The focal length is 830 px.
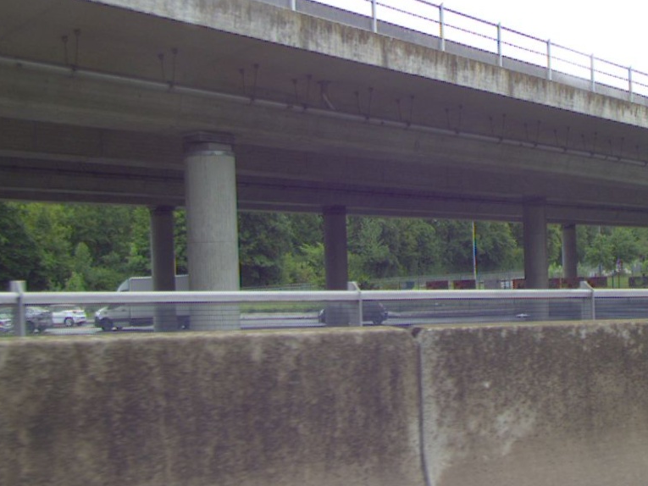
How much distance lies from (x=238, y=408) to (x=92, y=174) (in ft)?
97.6

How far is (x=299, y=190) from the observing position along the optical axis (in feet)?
135

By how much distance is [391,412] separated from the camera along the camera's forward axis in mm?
4136

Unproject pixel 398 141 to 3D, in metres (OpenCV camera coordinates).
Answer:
(2.17, -2.78, 23.81)

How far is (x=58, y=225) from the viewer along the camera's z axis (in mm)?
81617

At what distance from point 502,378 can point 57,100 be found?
1451 cm

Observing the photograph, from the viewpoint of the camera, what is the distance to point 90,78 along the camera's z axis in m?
15.9

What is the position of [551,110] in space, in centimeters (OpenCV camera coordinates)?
(680, -380, 2460)

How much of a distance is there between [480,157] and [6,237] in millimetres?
54832

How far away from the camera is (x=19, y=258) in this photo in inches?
2846

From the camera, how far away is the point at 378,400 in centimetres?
406

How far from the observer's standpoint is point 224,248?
65.1 ft

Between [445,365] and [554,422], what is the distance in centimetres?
80

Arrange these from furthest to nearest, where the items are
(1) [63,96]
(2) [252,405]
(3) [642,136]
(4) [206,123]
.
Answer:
1. (3) [642,136]
2. (4) [206,123]
3. (1) [63,96]
4. (2) [252,405]

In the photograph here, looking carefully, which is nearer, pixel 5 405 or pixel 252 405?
pixel 5 405

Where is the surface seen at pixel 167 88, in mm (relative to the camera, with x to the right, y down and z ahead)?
(-3060, -2940, 16915)

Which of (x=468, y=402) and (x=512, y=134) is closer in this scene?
(x=468, y=402)

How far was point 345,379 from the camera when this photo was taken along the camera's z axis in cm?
399

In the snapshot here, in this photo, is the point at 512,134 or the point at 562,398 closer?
the point at 562,398

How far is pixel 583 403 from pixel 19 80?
1431 centimetres

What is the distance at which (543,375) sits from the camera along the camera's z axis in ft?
14.9

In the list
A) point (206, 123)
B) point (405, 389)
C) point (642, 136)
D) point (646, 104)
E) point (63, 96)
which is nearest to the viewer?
point (405, 389)

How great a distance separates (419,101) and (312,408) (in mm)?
19278
